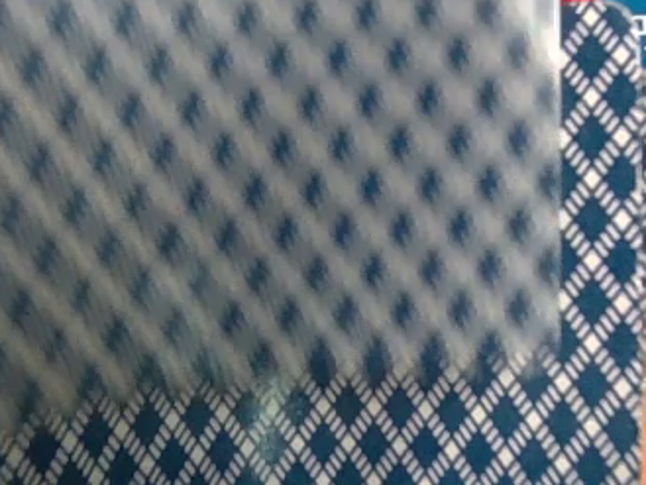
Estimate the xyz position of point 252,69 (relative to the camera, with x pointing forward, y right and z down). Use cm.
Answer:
(5.6, -0.5, -1.3)

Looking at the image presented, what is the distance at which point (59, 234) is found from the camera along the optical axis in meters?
0.053

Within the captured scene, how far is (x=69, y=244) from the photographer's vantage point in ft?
0.174

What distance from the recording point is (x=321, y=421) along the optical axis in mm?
58

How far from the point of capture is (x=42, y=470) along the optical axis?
56mm

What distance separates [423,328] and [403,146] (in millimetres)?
14

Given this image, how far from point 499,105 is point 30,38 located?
34 mm

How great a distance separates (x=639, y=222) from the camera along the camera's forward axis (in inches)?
2.34

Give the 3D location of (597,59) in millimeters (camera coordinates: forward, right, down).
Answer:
(59, 21, -14)

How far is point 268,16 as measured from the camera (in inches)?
2.19

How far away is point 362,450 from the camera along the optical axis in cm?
5.9

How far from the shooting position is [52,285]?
53 mm

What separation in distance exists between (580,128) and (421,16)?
1.5 cm

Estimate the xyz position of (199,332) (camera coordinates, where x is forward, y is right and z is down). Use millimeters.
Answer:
(56, -9, 7)

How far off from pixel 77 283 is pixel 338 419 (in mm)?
22

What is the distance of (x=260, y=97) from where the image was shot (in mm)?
56

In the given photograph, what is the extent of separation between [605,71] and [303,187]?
0.025 metres

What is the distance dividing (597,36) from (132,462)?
47 mm
